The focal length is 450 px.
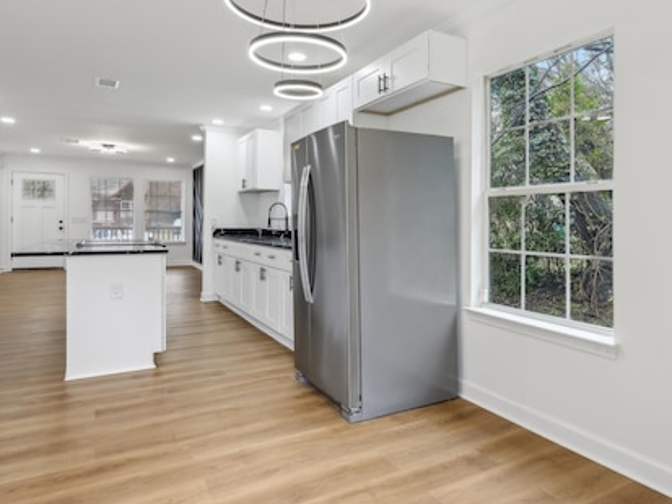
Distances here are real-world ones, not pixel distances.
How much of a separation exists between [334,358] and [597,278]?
1.63 meters

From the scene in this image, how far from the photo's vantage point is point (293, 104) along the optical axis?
5.34 m

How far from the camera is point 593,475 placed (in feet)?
7.17

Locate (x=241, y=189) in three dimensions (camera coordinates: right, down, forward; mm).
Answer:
(-1425, -964, 6756)

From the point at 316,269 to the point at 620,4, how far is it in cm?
228

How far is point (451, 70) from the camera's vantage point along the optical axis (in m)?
2.98

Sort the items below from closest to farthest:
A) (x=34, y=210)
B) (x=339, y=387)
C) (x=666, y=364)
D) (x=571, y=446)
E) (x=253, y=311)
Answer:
(x=666, y=364), (x=571, y=446), (x=339, y=387), (x=253, y=311), (x=34, y=210)

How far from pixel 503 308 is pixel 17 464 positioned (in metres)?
2.88

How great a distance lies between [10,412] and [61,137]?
21.2ft

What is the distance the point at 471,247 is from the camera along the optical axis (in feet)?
9.99

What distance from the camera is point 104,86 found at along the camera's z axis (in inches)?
188

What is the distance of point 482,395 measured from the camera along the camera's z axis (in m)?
2.98

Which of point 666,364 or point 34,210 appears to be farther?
point 34,210

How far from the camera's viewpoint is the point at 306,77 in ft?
15.1

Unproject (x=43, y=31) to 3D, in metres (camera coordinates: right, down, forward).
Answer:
(-2.24, -1.70, 3.39)

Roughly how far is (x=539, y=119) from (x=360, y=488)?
2.30 m

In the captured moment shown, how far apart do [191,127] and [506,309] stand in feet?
18.5

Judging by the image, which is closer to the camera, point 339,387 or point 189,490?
point 189,490

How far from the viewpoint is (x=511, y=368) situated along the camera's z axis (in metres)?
2.77

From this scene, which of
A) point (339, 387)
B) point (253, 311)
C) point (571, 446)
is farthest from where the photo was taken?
point (253, 311)

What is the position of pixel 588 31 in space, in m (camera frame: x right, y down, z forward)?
(1.34, -1.17, 2.29)

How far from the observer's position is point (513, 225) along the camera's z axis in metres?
2.90

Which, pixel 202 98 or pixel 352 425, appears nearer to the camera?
pixel 352 425
